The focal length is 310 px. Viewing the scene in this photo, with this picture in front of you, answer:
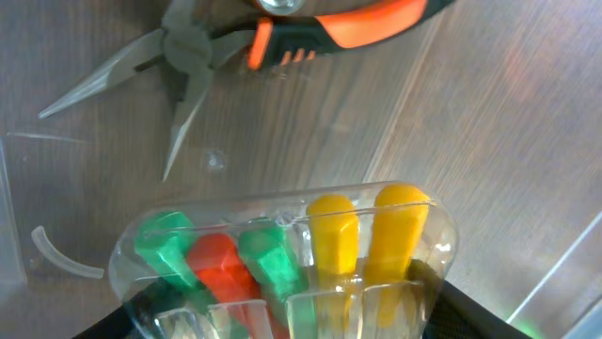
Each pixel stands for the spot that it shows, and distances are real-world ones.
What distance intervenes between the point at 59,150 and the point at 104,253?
58 millimetres

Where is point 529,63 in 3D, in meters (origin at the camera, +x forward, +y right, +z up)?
(0.143, 0.108, 0.051)

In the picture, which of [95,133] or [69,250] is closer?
[95,133]

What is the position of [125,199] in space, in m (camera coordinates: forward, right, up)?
(0.140, -0.082, -0.013)

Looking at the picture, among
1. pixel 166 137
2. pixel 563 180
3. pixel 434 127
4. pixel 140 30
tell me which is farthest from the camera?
pixel 563 180

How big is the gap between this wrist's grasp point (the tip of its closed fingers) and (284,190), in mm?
63

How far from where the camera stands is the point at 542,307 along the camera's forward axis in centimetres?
25.6

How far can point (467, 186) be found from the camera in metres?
0.175

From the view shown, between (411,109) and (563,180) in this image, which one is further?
(563,180)

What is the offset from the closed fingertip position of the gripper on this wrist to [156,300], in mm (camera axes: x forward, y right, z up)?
(-25, -33, 3)

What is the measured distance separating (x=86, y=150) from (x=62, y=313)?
0.105 metres

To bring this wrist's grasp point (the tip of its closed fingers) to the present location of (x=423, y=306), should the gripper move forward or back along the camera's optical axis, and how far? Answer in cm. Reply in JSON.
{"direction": "back", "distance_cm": 1.9}

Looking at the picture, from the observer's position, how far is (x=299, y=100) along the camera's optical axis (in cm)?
13.2

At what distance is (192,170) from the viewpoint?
13.9 centimetres

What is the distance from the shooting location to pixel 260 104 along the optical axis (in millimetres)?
130

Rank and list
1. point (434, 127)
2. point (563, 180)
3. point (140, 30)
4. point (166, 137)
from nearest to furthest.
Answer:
point (140, 30) → point (166, 137) → point (434, 127) → point (563, 180)

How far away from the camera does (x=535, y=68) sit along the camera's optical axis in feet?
0.476

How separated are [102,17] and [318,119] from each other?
89 mm

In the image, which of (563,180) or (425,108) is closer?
(425,108)

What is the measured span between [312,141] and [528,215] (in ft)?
0.516

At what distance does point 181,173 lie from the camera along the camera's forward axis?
0.139m

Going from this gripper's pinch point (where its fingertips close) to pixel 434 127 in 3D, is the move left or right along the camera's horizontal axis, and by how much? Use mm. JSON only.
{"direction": "right", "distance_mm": 67}

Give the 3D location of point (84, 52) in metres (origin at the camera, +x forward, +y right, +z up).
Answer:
(0.109, -0.079, 0.043)

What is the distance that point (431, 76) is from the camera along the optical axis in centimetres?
13.8

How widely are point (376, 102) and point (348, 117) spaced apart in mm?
14

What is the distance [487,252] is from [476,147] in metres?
0.089

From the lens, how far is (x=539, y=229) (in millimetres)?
205
